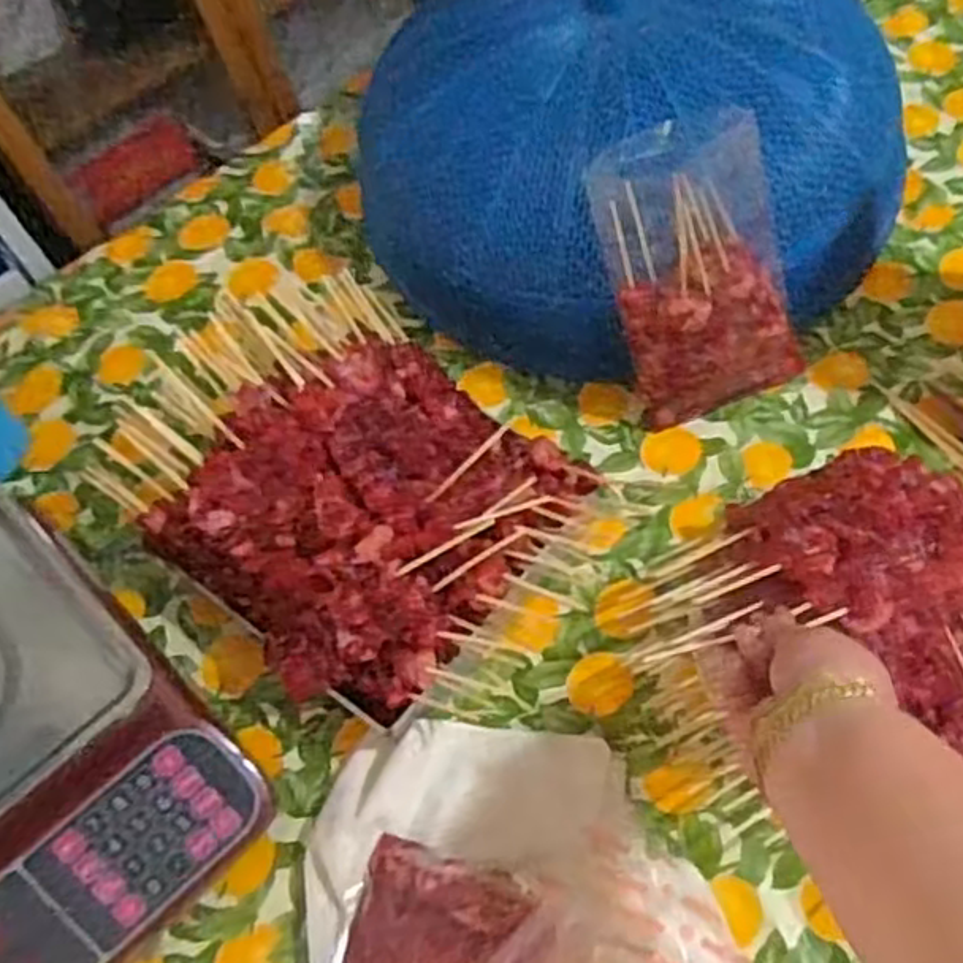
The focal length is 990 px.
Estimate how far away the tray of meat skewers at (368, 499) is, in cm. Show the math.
Endpoints: (175, 342), (522, 653)
True size ≈ 33.6 cm
Size in the image = √((522 − 175)² + (653 − 342)²) = 466 px
Depth = focal length × true size ÷ size in the image = 990 × 33.6 ÷ 466 = 71.4 cm
